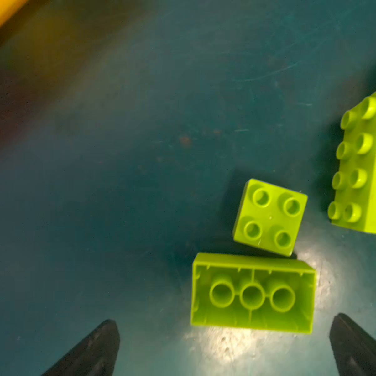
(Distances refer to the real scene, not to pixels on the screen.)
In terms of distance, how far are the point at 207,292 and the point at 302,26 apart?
153 millimetres

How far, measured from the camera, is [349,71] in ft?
0.369

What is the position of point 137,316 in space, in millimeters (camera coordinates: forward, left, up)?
(138, 31, -76)

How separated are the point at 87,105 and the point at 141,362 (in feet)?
0.504

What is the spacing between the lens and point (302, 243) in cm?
11.8

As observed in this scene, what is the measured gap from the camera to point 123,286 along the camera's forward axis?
0.139 m

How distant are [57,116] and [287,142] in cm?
14.0

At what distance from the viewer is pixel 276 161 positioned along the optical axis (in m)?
0.121

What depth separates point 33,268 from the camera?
149 millimetres

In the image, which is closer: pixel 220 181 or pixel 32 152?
pixel 220 181

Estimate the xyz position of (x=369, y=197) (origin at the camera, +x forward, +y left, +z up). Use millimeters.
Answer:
(84, -84, -4)

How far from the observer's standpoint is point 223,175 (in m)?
0.127

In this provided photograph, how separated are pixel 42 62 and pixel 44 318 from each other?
14.8 cm

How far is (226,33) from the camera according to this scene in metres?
0.125

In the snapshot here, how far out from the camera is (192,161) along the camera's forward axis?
0.130m

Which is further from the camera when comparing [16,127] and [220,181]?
[16,127]

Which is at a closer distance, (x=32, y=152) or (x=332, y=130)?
(x=332, y=130)
